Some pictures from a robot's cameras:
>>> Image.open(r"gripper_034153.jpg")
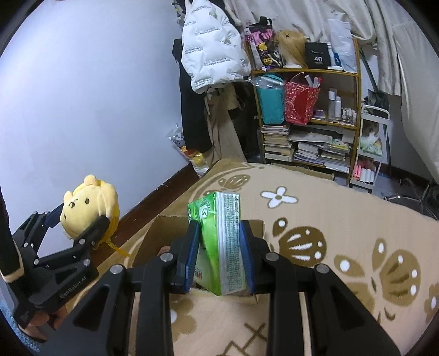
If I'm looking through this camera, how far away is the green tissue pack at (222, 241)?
Around 0.099 m.
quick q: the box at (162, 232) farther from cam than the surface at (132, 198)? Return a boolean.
False
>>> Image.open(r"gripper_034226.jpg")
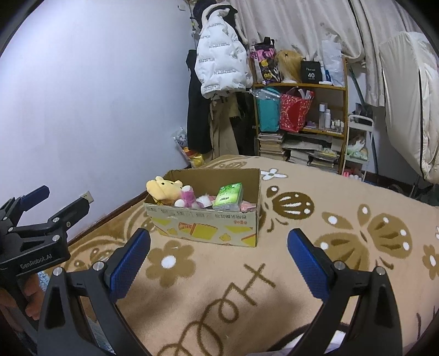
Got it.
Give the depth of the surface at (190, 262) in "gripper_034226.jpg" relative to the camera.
Around 0.324 m.
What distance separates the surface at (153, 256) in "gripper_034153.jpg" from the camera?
Around 0.347 m.
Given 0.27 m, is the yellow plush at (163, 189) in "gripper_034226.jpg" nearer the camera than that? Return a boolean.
False
